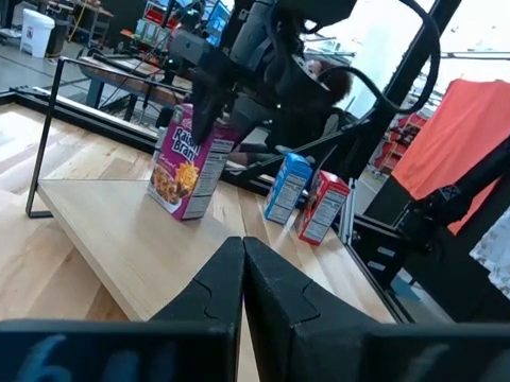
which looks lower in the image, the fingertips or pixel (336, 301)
Pixel (336, 301).
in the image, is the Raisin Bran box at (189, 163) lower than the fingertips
No.
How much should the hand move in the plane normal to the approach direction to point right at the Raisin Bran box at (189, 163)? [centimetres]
Left by 4.1 cm; down by 5.2 cm.
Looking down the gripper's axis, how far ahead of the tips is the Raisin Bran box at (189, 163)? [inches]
12.0 in.
